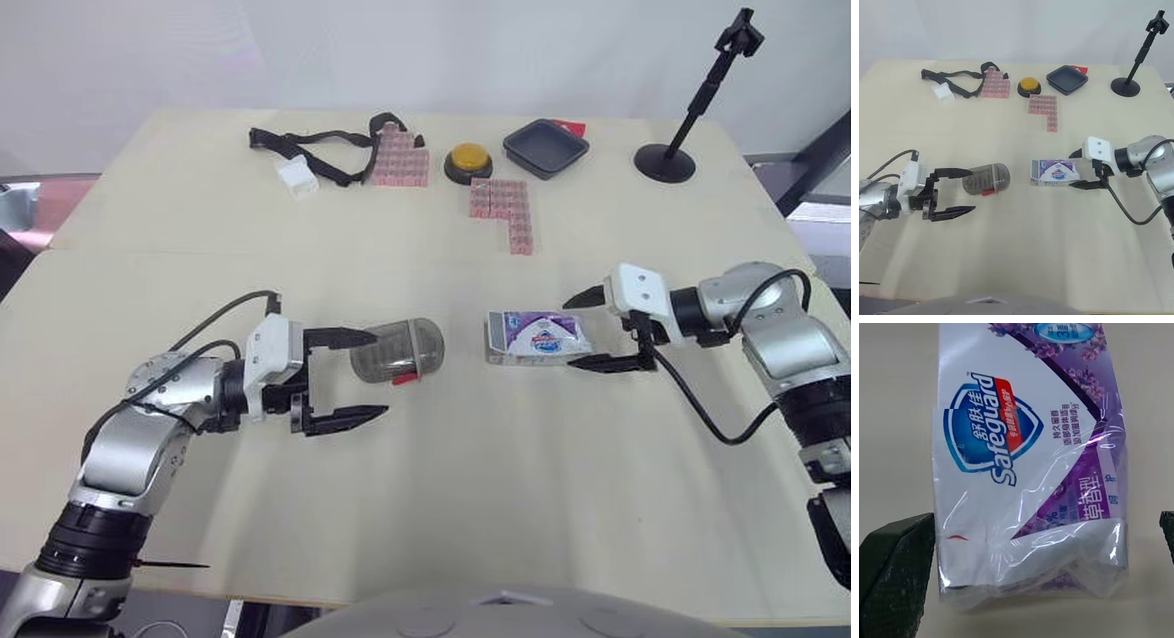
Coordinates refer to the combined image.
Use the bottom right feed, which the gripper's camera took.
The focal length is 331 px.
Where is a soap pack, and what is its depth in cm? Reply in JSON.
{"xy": [1027, 466], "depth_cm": 9.8}
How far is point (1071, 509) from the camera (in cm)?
9.3
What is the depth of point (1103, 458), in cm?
9.9
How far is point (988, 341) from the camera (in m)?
0.11
